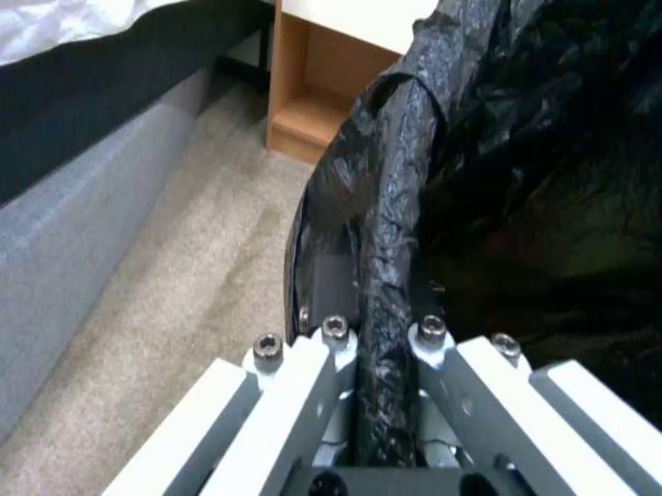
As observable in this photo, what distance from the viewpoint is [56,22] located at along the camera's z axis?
1.081 ft

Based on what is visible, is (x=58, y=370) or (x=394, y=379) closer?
(x=394, y=379)

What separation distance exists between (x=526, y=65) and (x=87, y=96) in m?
0.496

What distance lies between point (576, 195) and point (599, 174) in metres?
0.014

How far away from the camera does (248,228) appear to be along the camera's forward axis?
2.330ft

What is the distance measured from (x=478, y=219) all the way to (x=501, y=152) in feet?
0.120

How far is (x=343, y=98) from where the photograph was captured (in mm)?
1088

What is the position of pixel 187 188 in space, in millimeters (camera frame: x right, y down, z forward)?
(-320, -96, 747)

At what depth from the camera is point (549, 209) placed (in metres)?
0.209

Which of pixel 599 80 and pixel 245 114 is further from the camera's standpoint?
pixel 245 114

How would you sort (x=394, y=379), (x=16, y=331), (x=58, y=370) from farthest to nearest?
(x=58, y=370), (x=16, y=331), (x=394, y=379)

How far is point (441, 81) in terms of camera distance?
12.0 cm

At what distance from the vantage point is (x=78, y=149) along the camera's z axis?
17.43 inches

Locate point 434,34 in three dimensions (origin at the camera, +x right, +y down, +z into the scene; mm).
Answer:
(40, -61, 128)

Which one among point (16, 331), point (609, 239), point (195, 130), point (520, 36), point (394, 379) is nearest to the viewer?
point (394, 379)

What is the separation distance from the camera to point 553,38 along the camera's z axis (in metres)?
0.167

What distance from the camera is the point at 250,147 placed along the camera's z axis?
0.913m

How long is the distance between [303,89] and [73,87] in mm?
738

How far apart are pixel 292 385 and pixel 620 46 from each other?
201 millimetres

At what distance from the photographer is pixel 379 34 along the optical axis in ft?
2.457

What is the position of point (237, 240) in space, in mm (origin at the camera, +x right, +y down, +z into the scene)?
(-189, -8, 682)

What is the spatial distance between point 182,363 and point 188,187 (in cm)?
35.3

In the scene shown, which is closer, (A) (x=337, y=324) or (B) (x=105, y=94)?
(A) (x=337, y=324)
